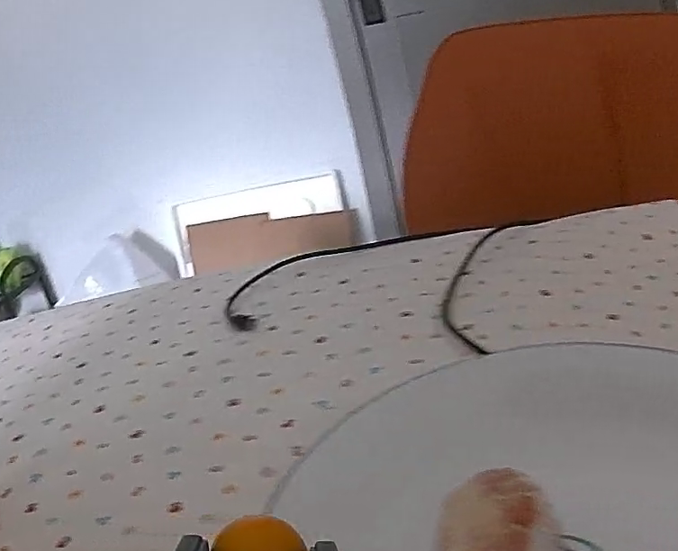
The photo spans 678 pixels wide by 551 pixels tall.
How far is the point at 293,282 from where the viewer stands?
1.665 feet

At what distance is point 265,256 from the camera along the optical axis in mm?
1760

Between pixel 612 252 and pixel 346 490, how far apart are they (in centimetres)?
30.1

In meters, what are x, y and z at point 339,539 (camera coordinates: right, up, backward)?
(0.001, -0.090, -0.218)

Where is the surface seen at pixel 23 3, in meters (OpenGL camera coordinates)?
(-0.841, 0.801, -1.632)

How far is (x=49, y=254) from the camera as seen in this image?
1.92 metres

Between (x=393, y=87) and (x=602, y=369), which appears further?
(x=393, y=87)

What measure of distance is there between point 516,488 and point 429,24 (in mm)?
1523

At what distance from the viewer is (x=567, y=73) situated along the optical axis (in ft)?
2.24

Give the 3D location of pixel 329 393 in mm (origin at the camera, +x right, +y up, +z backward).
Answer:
(-5, -62, -350)

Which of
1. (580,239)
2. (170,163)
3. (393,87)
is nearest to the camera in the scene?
(580,239)

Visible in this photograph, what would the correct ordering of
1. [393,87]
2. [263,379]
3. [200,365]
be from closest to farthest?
[263,379]
[200,365]
[393,87]

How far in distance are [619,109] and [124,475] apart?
0.62 metres

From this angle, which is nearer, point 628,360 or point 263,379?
point 628,360

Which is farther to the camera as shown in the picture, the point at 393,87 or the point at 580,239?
the point at 393,87

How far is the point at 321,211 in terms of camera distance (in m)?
1.77

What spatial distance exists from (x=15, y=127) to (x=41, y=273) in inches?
18.05

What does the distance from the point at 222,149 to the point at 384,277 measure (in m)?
1.36

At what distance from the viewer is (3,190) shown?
185.2 centimetres

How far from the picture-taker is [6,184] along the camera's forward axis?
1846 millimetres

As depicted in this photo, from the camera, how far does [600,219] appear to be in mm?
497

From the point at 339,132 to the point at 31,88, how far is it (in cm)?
87.5

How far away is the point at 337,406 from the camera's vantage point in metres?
0.34
